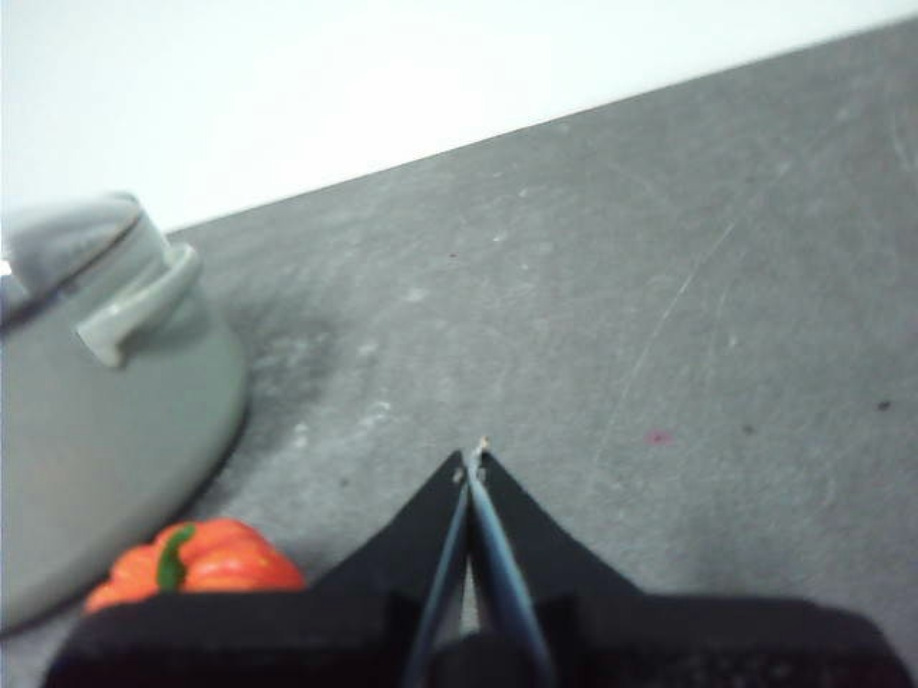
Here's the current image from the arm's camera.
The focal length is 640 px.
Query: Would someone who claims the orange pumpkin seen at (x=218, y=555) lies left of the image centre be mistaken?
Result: no
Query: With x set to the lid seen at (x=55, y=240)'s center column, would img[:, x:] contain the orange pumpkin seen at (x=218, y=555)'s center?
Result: yes
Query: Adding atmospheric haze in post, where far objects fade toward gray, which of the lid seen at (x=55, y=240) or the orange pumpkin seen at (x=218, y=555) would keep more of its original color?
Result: the orange pumpkin
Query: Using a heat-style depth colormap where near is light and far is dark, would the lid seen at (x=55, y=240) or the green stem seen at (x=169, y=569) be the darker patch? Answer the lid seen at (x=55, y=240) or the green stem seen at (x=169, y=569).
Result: the lid
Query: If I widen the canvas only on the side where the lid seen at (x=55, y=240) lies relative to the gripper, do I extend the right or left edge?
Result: left
